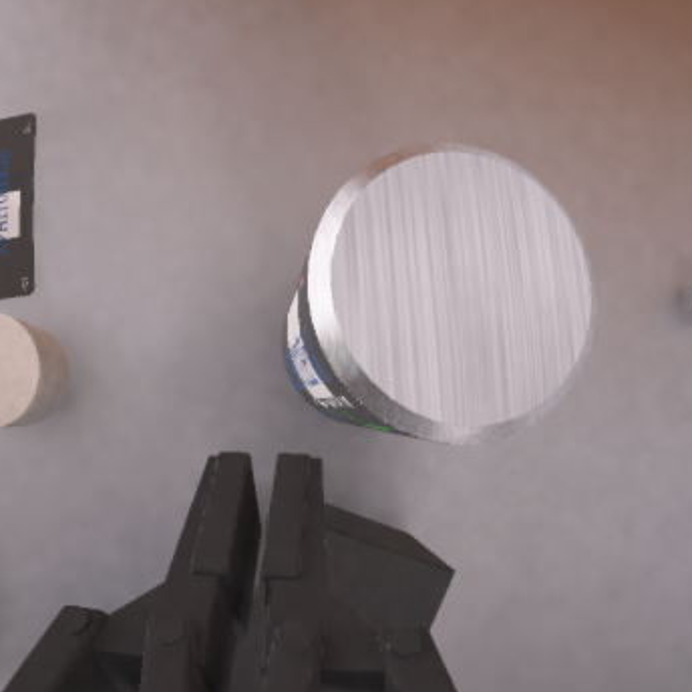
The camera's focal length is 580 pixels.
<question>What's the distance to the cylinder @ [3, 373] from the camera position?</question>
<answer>About 18.0 centimeters.</answer>
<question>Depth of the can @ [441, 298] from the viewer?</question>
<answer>About 11.5 centimeters.</answer>
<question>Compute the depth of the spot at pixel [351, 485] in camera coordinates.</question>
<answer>About 23.0 centimeters.</answer>
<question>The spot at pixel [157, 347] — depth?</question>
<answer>About 22.3 centimeters.</answer>
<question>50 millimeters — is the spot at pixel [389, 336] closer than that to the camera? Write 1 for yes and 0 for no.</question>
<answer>0</answer>
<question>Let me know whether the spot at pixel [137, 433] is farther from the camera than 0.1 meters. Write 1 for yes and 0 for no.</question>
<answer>1</answer>
